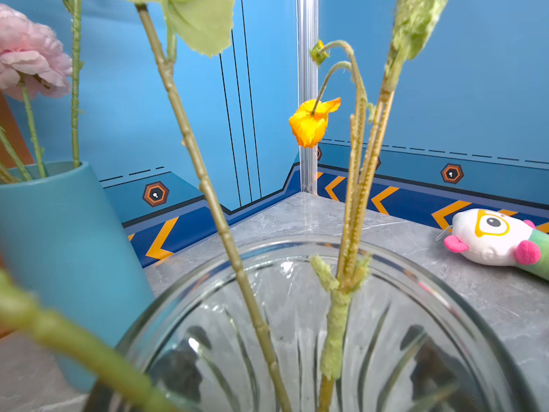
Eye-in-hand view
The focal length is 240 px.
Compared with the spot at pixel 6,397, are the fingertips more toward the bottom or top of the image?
top

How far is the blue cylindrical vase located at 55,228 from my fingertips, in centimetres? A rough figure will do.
23

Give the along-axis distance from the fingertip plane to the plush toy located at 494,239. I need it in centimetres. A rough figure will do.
26

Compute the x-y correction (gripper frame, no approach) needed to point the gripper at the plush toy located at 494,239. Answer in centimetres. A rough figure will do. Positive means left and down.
(-31, 13)

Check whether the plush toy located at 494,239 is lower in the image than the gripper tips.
no

